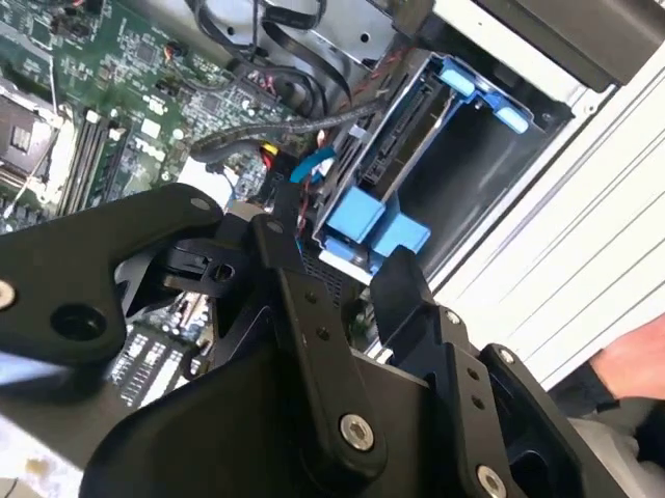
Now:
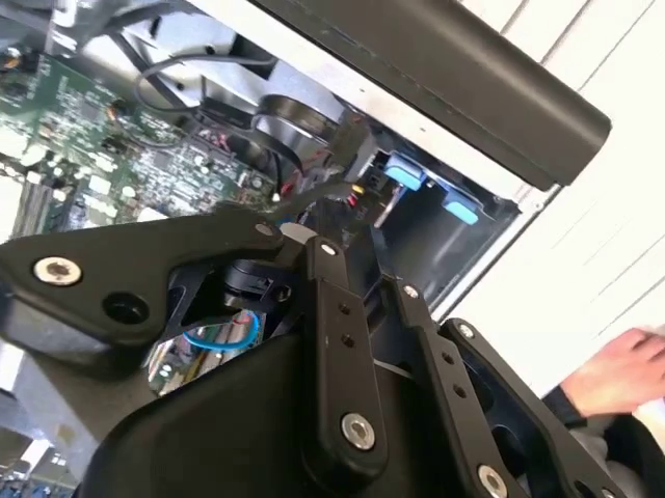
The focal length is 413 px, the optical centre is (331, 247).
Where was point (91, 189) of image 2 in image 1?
[143, 132]
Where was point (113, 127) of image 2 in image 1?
[167, 69]
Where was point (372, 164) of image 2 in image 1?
[423, 75]
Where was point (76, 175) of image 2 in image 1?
[129, 118]
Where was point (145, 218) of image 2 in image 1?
[192, 161]
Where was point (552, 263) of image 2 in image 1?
[592, 222]
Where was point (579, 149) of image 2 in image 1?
[638, 46]
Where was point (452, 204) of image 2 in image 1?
[504, 110]
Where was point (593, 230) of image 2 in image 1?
[637, 189]
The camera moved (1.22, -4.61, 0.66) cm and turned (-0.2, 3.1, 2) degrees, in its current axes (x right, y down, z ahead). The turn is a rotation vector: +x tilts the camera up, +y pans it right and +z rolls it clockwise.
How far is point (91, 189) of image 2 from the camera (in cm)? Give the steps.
Match in image 1: (143, 132)
Lens distortion: small
Without the rotation = (143, 132) rotated by (0.2, -3.1, -2) degrees = (111, 135)
Shift in y = 135 - 189 = -54 px
Pixels from centre = 135 - 247 = -112 px
Depth = (focal length * move down - pixels from centre * move ahead) / shift = (413 * (-4.61) - (-112) * 0.66) / (-54) = (-1903.93 - (-73.92)) / (-54) = -1830.01 / (-54) = 33.9 cm
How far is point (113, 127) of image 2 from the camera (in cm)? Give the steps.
Match in image 1: (167, 69)
Lens distortion: small
Without the rotation = (167, 69) rotated by (0.2, -3.1, -2) degrees = (134, 69)
Shift in y = 69 - 127 = -58 px
Pixels from centre = 69 - 247 = -178 px
Depth = (focal length * move down - pixels from centre * move ahead) / shift = (413 * (-4.61) - (-178) * 0.66) / (-58) = (-1903.93 - (-117.48)) / (-58) = -1786.45 / (-58) = 30.8 cm
